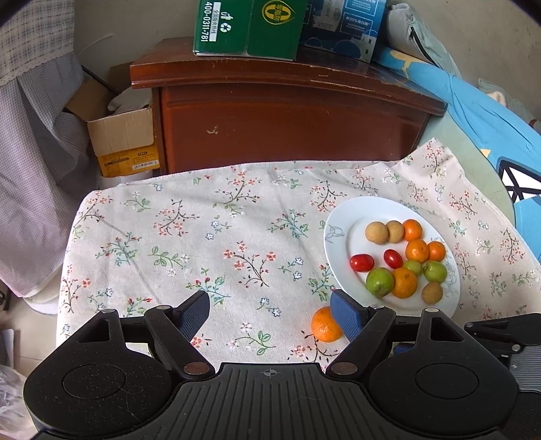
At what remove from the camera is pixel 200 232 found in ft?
0.92

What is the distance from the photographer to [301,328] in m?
0.22

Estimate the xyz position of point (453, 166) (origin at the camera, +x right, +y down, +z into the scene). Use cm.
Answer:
(31.8, -11.7, 34.4)

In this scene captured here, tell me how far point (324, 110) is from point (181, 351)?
0.34 m

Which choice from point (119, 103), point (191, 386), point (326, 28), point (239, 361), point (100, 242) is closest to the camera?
point (191, 386)

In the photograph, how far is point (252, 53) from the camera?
22.4 centimetres

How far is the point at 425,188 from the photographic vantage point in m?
0.41

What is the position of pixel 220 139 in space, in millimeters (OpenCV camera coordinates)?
(-67, -123, 310)

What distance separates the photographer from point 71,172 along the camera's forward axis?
0.35 metres

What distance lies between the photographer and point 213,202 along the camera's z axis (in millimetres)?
307

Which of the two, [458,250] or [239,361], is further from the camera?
[458,250]

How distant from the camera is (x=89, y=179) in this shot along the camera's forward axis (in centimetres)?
39.9

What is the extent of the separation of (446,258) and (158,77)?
0.43 meters

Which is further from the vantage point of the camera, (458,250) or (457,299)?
(458,250)

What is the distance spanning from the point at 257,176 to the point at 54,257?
1.442 ft

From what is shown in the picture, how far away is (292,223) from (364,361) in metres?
0.25

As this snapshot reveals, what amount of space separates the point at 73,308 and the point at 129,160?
32.7 centimetres

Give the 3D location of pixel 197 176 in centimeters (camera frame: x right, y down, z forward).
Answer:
(-10.2, -7.9, 33.0)

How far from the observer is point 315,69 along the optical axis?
0.818 ft

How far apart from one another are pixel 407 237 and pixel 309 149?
0.635 feet

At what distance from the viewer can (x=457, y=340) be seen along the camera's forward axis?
65mm

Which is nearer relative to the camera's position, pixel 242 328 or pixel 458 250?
pixel 242 328

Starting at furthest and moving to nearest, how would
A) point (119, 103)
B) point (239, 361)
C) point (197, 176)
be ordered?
point (119, 103) > point (197, 176) > point (239, 361)
